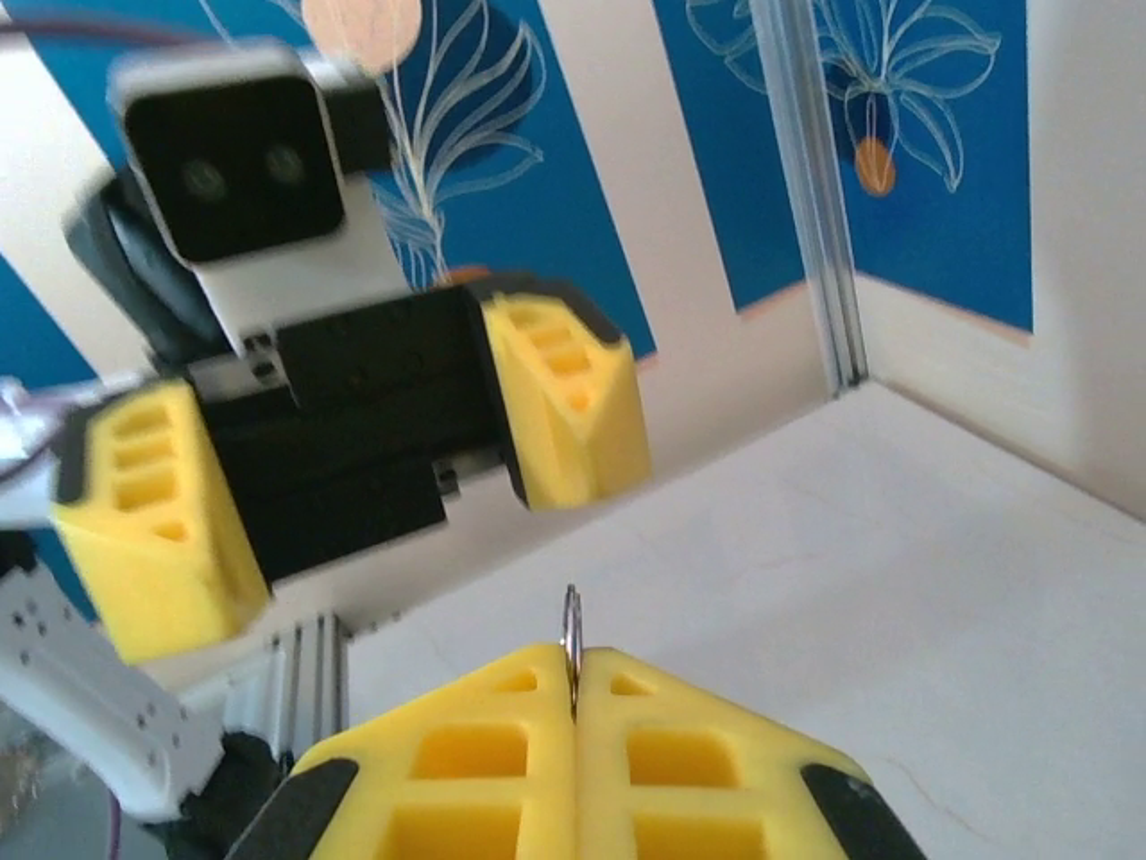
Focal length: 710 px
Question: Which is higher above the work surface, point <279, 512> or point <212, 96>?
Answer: It's point <212, 96>.

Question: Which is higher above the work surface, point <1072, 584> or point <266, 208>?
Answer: Point <266, 208> is higher.

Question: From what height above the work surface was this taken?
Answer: The camera is at 50.2 centimeters.

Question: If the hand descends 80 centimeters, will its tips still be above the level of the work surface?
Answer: No

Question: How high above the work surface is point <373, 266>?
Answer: It's 46.3 centimeters up.

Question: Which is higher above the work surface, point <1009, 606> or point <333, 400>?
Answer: It's point <333, 400>.

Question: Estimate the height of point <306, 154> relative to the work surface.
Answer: It's 49.4 centimeters up.

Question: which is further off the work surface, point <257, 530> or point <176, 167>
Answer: Point <176, 167> is higher.

